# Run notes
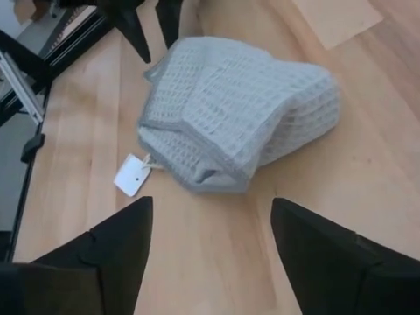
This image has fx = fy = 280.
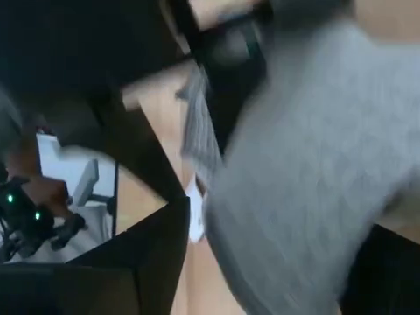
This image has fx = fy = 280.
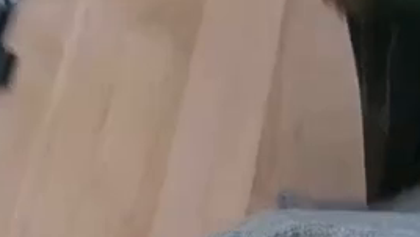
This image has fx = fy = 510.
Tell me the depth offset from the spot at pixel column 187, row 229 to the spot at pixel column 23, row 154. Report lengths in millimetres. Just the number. 66
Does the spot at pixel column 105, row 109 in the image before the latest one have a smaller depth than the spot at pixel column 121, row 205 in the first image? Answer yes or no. yes
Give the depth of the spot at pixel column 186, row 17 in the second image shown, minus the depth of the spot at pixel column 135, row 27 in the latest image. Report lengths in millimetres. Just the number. -177
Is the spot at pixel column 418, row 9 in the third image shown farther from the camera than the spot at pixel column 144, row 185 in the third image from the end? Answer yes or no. no
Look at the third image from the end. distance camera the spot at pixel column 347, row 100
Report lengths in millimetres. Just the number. 202
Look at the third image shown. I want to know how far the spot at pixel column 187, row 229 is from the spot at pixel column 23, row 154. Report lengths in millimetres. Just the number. 122
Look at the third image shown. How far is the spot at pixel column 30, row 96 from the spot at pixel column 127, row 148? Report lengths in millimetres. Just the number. 88
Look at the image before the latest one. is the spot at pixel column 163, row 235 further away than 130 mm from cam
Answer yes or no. no
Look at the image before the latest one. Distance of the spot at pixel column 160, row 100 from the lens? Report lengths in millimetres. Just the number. 340
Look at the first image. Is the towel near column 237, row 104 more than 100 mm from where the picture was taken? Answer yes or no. yes
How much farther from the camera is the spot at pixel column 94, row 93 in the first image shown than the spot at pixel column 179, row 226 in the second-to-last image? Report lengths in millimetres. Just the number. 336
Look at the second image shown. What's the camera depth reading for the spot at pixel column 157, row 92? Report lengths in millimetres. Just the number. 352
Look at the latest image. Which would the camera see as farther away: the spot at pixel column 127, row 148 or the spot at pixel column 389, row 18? spot at pixel column 127, row 148
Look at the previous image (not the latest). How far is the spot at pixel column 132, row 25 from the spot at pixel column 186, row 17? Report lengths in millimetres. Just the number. 51
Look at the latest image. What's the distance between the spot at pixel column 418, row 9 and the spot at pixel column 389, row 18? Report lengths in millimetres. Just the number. 8
